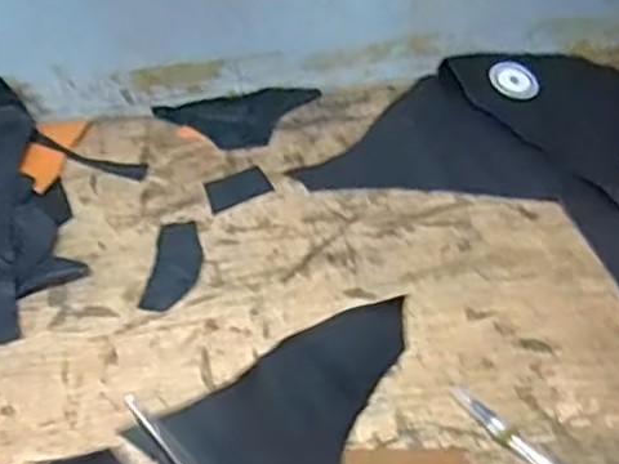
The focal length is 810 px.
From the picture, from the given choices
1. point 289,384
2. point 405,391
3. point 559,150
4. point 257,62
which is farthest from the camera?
point 257,62

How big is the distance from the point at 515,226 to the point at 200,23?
1.012 ft

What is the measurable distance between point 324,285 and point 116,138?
0.246 metres

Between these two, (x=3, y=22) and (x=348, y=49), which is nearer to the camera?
(x=3, y=22)

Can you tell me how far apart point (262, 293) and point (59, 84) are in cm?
29.2

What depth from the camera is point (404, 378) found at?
0.508 metres

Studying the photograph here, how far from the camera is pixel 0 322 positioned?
21.66 inches

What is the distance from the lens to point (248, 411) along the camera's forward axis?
0.317 m

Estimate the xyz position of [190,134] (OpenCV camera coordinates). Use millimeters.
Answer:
(-101, -81, 695)

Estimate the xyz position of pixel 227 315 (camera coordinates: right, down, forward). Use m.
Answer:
(-0.056, 0.057, 0.551)

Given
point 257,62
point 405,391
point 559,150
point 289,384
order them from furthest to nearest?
point 257,62 > point 559,150 > point 405,391 > point 289,384

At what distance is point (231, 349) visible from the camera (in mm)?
529

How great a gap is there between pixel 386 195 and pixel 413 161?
53 millimetres

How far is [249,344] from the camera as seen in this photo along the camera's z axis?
534mm

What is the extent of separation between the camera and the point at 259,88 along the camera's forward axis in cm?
73.6

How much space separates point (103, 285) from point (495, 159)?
318 millimetres

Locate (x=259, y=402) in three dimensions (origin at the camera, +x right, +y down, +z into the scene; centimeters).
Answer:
(-2.0, 7.0, 32.6)

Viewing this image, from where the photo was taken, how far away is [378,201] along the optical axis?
2.061 feet

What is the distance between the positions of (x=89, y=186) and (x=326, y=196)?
191 millimetres

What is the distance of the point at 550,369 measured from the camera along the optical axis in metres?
0.509

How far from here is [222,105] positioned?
728mm

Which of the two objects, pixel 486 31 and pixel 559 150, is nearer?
pixel 559 150

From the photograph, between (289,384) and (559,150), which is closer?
(289,384)
